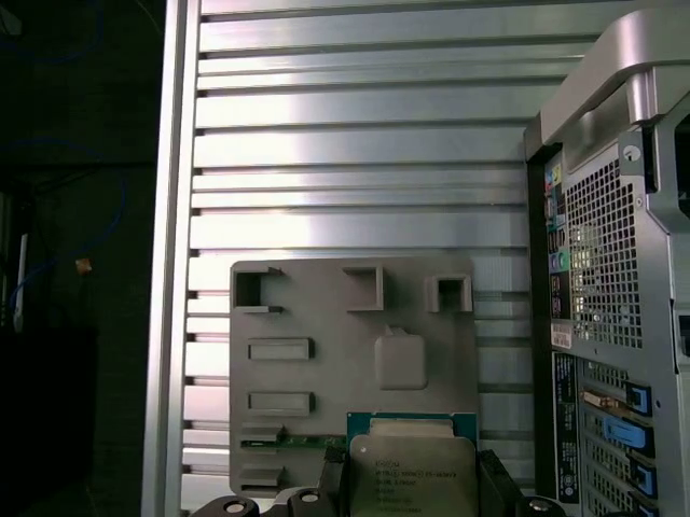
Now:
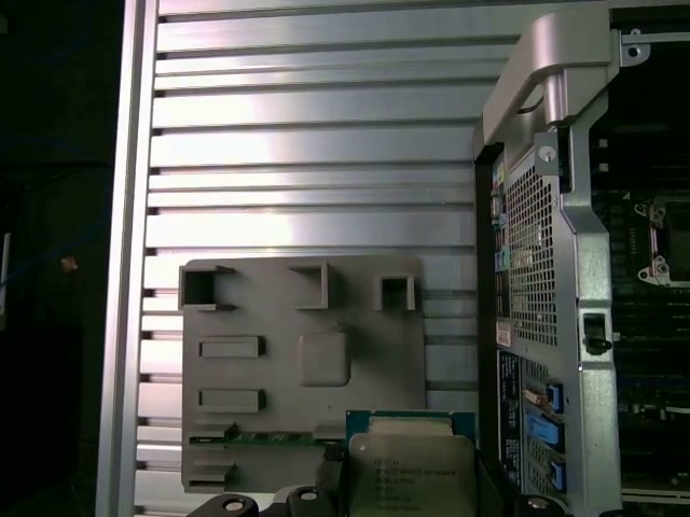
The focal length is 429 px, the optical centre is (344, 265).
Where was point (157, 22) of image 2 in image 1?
[200, 21]
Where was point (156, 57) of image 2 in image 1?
[199, 57]
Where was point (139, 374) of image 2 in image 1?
[184, 376]
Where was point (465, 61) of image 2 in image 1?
[512, 61]
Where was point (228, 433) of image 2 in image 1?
[279, 437]
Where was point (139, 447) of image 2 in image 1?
[185, 450]
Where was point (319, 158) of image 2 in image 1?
[363, 159]
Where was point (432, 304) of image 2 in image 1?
[482, 305]
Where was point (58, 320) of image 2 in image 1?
[73, 321]
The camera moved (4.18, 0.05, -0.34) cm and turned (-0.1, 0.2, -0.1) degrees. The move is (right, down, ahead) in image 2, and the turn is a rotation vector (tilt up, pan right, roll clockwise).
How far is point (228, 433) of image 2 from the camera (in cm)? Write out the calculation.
Match in image 1: (279, 437)
Lens distortion: small
Corrected for the turn = (279, 437) rotated by (0.1, -0.2, 0.1) degrees = (277, 436)
Parallax in x = 277 - 228 = 49 px
Pixels from centre = 277 - 344 = -67 px
Depth = (focal length × move right - pixels from centre × move ahead) / parallax = (429 × 4.18 - (-67) × (-0.34)) / 49 = (1793.22 - 22.78) / 49 = 1770.44 / 49 = 36.1 cm
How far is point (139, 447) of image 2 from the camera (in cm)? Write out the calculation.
Match in image 1: (185, 450)
Lens distortion: small
Corrected for the turn = (185, 450) rotated by (0.1, -0.2, 0.1) degrees = (183, 449)
Parallax in x = 183 - 139 = 44 px
Pixels from centre = 183 - 344 = -161 px
Depth = (focal length × move right - pixels from centre × move ahead) / parallax = (429 × 4.18 - (-161) × (-0.34)) / 44 = (1793.22 - 54.74) / 44 = 1738.48 / 44 = 39.5 cm
